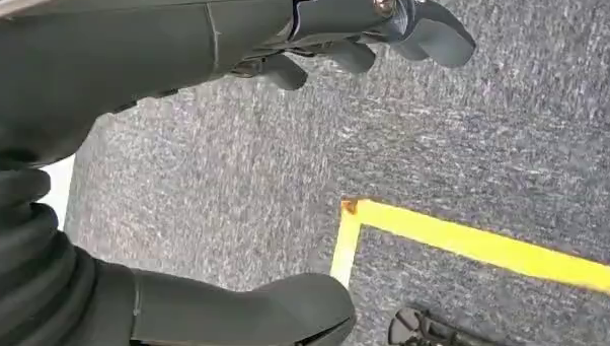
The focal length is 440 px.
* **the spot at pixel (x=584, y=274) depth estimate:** 0.511m
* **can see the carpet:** yep
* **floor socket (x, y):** no floor socket visible
